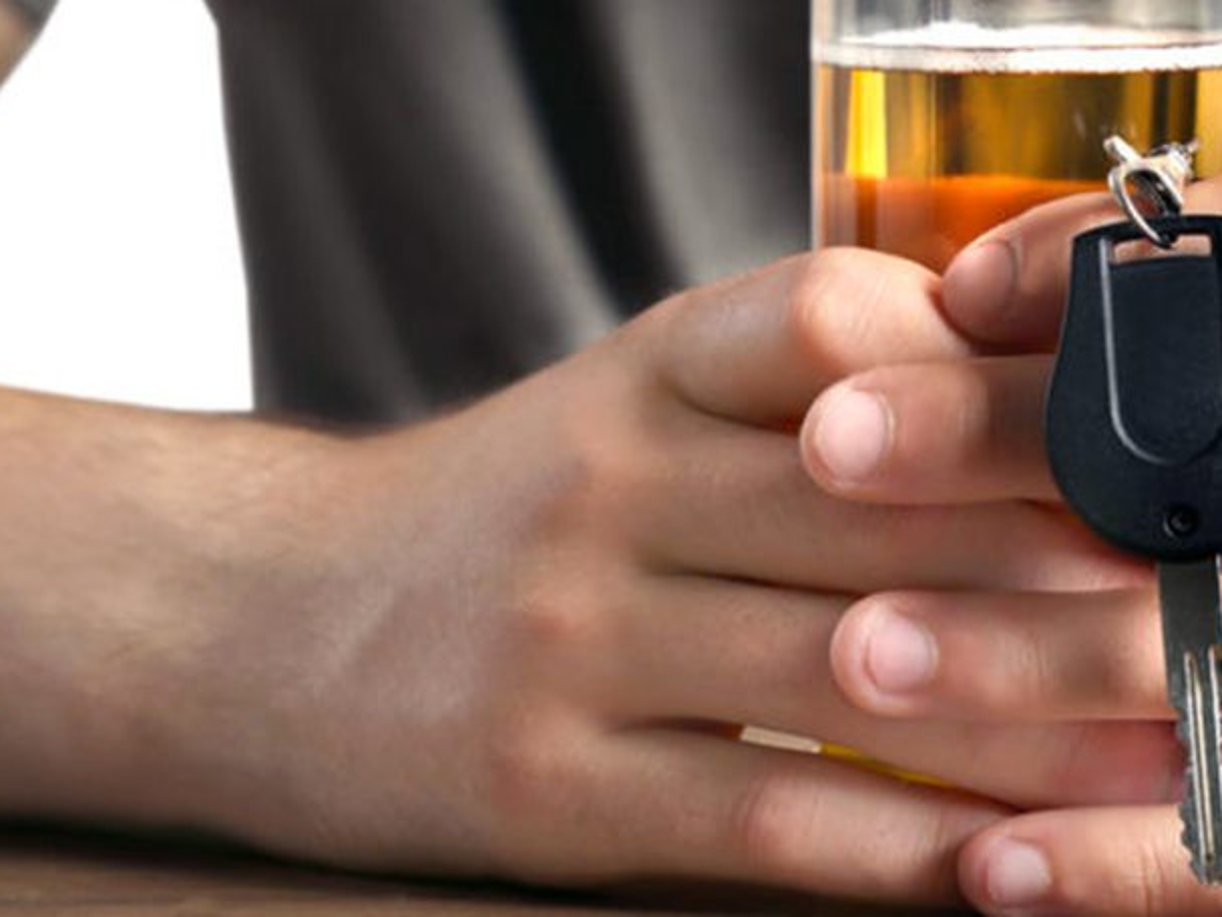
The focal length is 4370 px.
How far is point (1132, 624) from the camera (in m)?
0.581
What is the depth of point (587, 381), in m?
0.619
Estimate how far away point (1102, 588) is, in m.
0.591
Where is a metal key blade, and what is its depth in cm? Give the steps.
Position in the image: (1202, 712)
Edge pixels: (1190, 564), (1214, 881)
Apparent size = sqrt((1214 - 1190)**2 + (881 - 564)**2) = 318 px
Physical size ~ 4.1 cm
Depth = focal length * physical size / apparent size = 4370 * 4.1 / 318 = 56.3 cm
